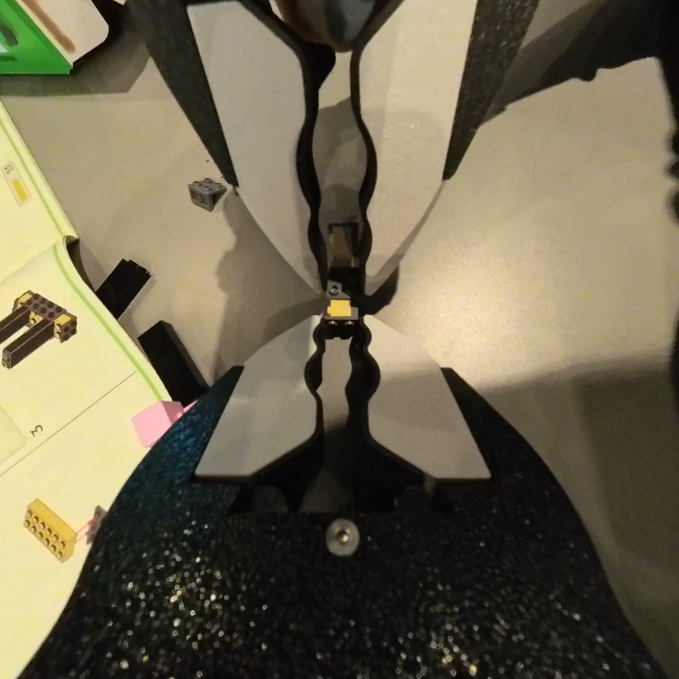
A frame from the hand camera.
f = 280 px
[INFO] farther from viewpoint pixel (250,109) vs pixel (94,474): Pixel (94,474).
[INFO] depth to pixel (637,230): 6 inches.
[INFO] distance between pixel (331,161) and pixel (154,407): 7 inches.
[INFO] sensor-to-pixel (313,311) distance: 6 inches.
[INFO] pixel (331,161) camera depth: 7 inches.
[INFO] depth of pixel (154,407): 4 inches.
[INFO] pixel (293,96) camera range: 3 inches.
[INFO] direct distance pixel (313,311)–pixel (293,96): 4 inches.
